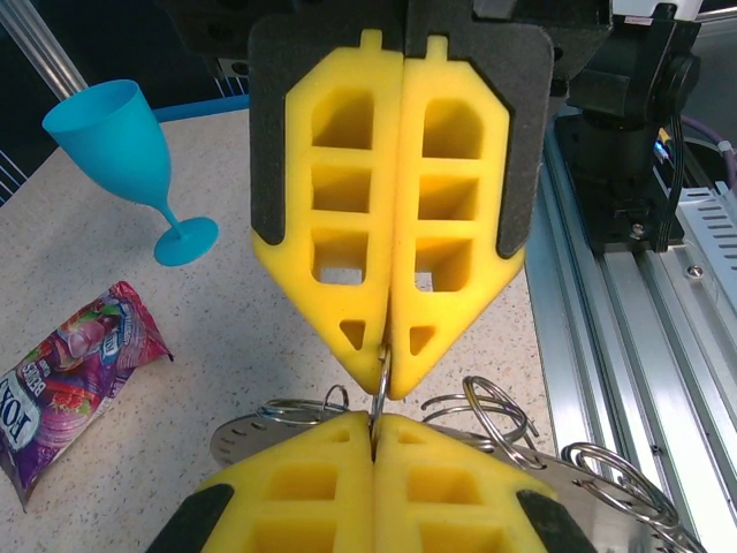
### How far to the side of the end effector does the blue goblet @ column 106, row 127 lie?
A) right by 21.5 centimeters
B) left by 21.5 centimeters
B

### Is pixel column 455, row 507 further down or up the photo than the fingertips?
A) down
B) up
A

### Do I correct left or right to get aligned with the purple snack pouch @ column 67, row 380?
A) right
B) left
B

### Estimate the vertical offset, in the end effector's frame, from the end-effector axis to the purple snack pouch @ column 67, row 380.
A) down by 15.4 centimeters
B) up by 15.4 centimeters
A

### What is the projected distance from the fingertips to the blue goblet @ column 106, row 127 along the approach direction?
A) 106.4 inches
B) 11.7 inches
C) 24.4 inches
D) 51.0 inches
B

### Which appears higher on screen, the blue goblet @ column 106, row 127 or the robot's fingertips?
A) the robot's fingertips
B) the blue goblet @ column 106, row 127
B

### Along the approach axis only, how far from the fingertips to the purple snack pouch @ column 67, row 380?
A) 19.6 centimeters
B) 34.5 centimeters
A

